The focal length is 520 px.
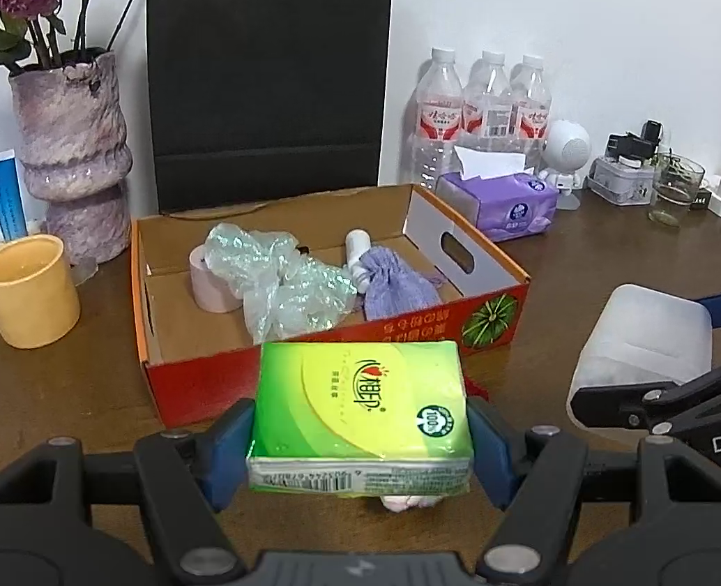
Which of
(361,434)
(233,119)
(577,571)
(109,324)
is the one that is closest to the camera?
(577,571)

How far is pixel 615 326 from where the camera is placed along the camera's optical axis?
0.228 metres

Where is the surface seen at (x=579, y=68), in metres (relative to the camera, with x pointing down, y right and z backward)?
(-0.359, 0.352, -0.731)

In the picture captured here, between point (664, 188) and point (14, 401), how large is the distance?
3.058 feet

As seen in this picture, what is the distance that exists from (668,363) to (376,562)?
0.629ft

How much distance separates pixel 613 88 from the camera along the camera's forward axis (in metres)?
0.766

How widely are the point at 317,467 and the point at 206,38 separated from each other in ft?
1.546

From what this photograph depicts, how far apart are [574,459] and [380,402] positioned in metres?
0.067

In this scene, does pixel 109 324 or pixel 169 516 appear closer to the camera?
pixel 169 516

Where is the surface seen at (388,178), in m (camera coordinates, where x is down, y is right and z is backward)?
(-0.168, 0.040, -0.754)

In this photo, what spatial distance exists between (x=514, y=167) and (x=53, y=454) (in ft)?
2.233

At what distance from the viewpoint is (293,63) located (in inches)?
19.85

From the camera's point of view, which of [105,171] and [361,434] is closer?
[361,434]

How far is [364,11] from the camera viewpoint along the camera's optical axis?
490 mm

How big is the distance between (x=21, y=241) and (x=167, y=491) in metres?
0.510

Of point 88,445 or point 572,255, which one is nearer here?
point 88,445

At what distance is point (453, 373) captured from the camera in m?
0.155

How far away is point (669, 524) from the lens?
61 millimetres

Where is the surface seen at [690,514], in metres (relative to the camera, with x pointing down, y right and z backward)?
(0.034, 0.049, -0.062)

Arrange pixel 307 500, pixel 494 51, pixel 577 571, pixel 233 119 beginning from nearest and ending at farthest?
pixel 577 571 < pixel 307 500 < pixel 233 119 < pixel 494 51

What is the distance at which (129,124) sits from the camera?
1.935ft

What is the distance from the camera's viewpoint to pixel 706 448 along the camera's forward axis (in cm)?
14.1

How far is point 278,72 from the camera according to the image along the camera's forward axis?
1.659 ft
